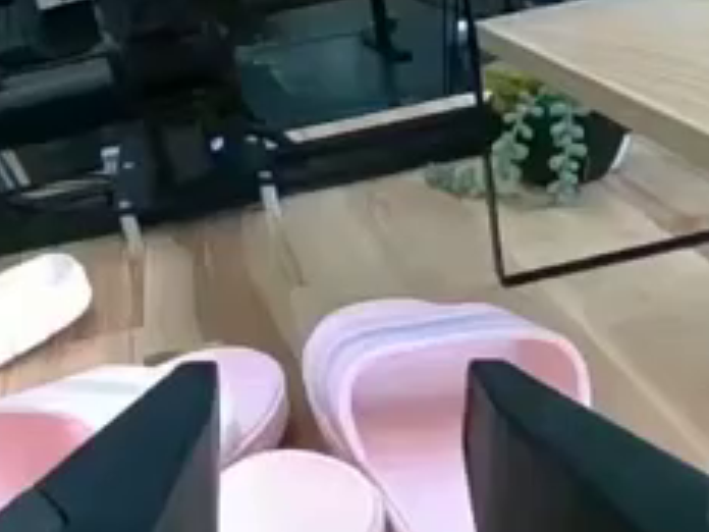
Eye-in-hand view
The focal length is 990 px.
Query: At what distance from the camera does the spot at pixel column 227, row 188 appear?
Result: ~75.2 centimeters
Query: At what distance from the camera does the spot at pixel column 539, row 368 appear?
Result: ~38.6 centimeters
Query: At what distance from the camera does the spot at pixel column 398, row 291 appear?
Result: ~57.3 centimeters
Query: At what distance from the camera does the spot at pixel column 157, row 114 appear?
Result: ~73.6 centimeters
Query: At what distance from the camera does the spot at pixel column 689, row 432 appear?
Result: ~41.7 centimeters
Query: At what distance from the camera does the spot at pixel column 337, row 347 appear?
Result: ~42.2 centimeters
